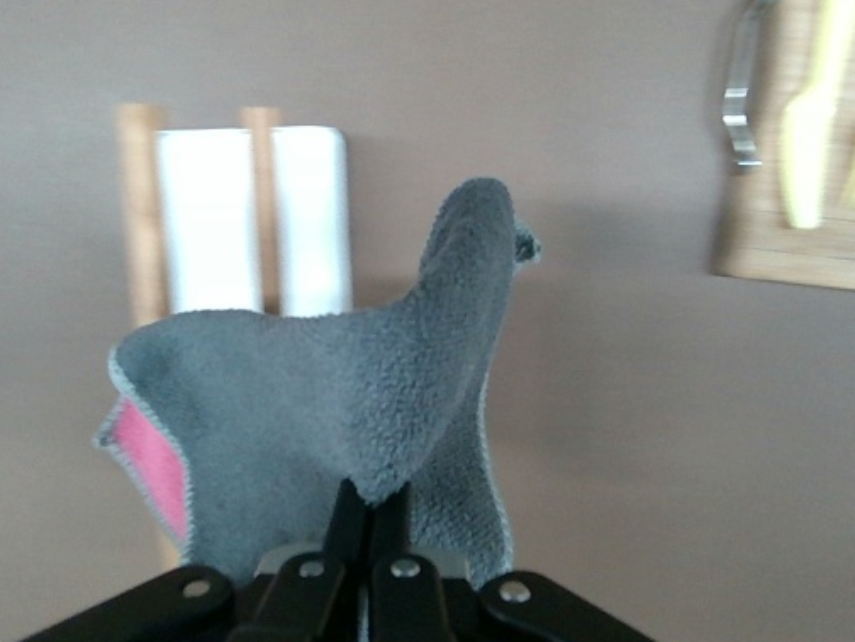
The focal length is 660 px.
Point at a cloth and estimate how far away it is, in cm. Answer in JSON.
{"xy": [238, 423], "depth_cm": 16.5}
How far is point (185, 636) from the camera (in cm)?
10.4
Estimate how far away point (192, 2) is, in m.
0.36
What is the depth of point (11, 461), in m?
0.40
